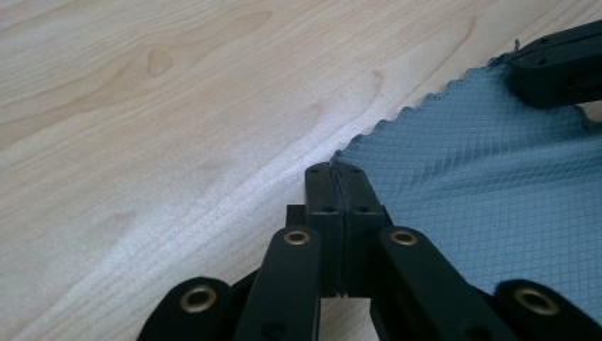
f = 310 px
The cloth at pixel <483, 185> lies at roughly 0.103 m from the camera.
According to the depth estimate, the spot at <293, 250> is 0.064 m from the camera.
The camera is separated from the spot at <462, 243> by 0.096 m.
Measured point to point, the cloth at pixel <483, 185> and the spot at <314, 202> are 0.064 m apart.
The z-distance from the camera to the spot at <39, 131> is 0.120 m.
